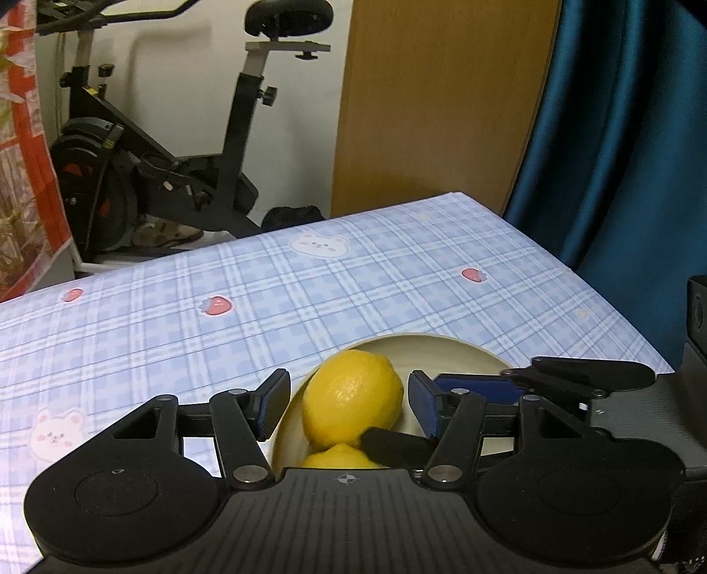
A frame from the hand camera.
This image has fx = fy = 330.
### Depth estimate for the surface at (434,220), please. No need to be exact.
Around 43 centimeters.

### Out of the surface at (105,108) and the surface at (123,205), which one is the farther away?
That would be the surface at (123,205).

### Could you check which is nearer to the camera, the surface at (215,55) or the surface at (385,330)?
The surface at (385,330) is closer.

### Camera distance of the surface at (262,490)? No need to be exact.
The depth is 6 centimeters.

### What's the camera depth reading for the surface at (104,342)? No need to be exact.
Roughly 23 centimeters from the viewpoint.

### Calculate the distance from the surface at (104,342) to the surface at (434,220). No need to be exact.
That's roughly 41 centimeters.

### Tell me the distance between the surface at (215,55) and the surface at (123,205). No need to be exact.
About 58 centimeters.

